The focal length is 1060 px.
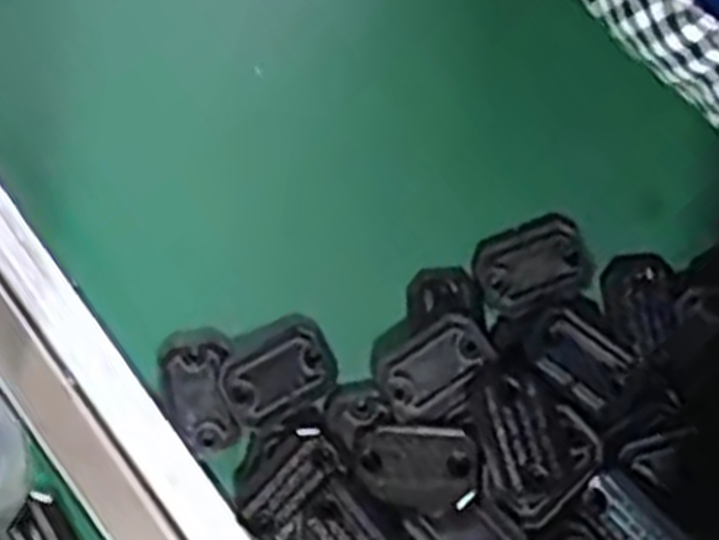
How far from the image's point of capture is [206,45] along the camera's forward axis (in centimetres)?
47.8

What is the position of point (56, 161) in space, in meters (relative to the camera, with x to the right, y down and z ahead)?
(-0.136, -0.049, 0.462)

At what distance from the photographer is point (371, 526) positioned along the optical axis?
0.357m

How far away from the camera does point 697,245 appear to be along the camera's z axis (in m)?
0.410

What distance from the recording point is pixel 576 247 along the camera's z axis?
0.397 meters

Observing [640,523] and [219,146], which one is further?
[219,146]

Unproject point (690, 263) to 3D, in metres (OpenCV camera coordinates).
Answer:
(0.123, -0.003, 0.408)

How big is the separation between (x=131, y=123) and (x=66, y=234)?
0.193 feet

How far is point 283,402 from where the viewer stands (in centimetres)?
37.3

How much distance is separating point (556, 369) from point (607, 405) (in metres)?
0.021

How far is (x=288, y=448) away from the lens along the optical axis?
36.8 cm

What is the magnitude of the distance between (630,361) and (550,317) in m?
0.032

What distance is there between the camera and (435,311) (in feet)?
1.272

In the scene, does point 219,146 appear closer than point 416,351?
No

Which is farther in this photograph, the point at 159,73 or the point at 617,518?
the point at 159,73

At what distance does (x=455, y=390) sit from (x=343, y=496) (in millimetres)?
54

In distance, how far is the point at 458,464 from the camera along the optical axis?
361 millimetres

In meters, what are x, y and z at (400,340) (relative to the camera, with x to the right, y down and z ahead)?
(0.014, 0.026, 0.388)

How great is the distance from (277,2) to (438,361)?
199mm

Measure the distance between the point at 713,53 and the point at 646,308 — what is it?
12.4cm

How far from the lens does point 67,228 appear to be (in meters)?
0.471
